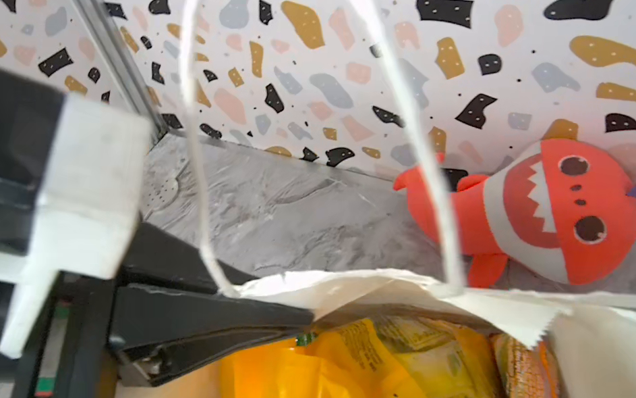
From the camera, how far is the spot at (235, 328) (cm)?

17.1cm

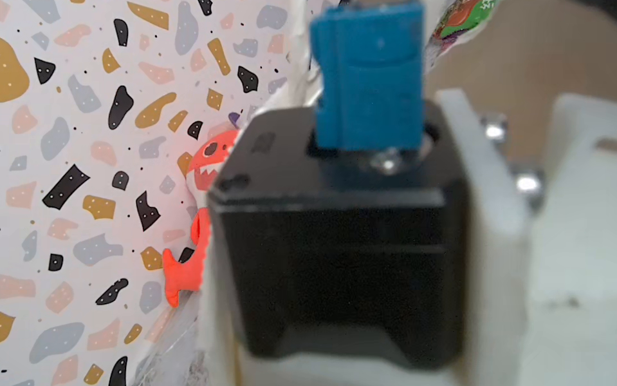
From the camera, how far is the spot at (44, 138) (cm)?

44.0cm

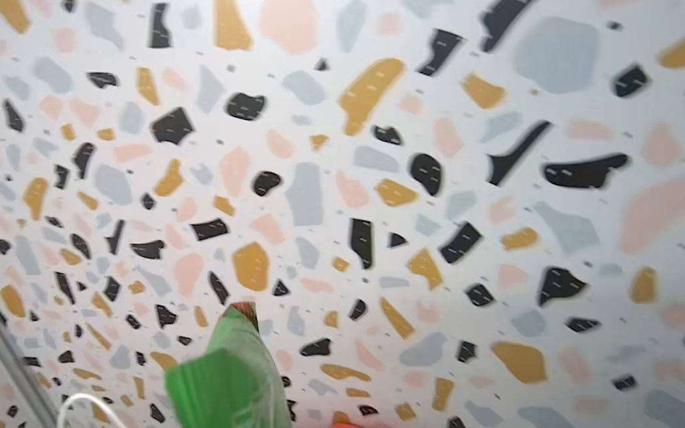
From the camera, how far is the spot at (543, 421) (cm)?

53.8cm

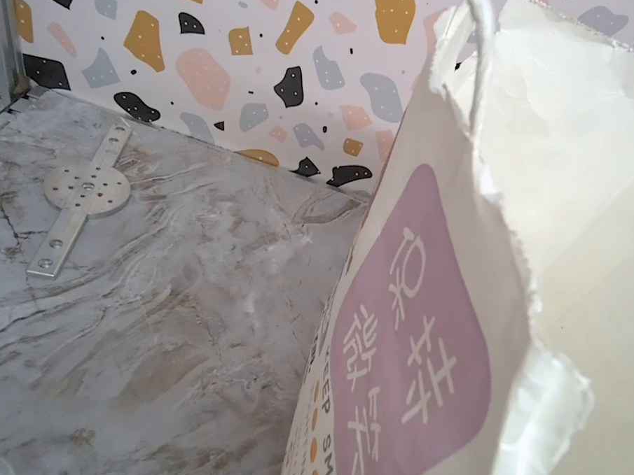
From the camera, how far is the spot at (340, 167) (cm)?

57.1cm

